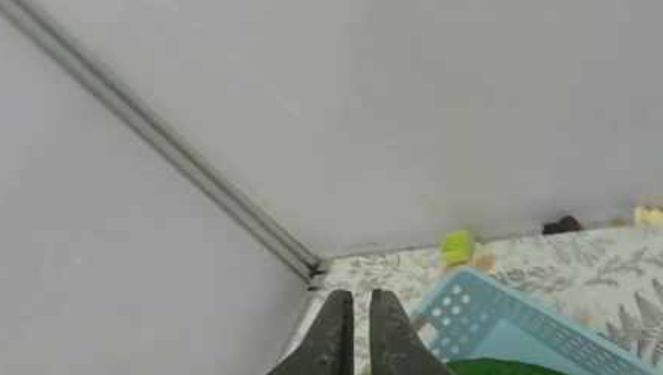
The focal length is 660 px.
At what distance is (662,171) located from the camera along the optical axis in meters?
0.598

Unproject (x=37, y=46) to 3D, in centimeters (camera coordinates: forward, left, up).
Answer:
(81.8, 35.2, 16.8)

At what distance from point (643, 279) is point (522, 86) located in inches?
8.20

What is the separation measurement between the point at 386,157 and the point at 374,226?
153 millimetres

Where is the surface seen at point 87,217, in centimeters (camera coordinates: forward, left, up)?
(82.5, 29.8, -3.8)

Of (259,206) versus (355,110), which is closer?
(355,110)

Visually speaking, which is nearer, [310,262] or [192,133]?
[192,133]

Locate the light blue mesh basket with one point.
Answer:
(586, 337)

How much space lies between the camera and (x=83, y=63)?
2.734 feet

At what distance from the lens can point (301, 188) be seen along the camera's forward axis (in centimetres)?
88.0

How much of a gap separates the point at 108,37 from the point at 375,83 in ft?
1.093

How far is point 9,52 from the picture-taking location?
796 millimetres

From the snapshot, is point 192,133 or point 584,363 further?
point 192,133

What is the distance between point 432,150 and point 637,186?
0.211m

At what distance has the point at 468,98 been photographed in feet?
2.065

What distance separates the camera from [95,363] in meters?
0.802

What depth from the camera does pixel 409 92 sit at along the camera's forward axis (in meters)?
0.657

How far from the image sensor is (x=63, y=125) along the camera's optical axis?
2.706 ft
